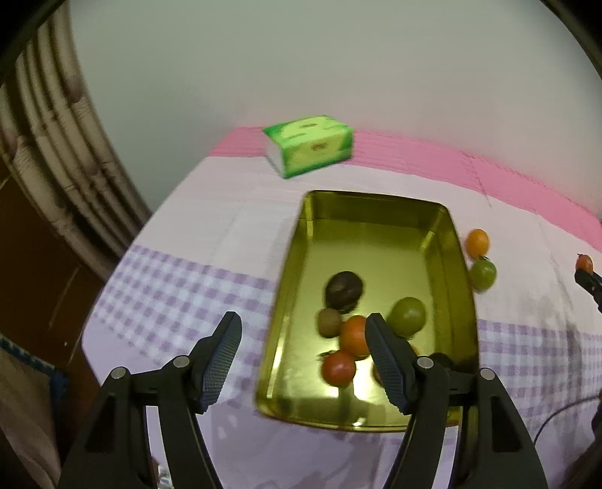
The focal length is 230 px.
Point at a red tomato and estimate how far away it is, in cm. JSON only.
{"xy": [338, 369], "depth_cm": 16.6}
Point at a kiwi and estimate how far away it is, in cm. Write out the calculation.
Position in the image: (328, 322)
Endpoints: (324, 338), (332, 308)
Size in the image = √((332 − 324)² + (338 − 308)²) = 31 px
True size ≈ 2.8 cm
Distance from the camera = focal length × true size ÷ size in the image = 230 × 2.8 ÷ 31 = 20.8 cm
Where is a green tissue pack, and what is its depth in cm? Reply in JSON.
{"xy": [310, 145], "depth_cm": 32.8}
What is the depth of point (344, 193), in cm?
25.6
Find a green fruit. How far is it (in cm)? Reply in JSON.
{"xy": [482, 274], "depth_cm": 19.9}
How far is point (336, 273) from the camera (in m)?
0.224
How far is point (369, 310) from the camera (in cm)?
21.7
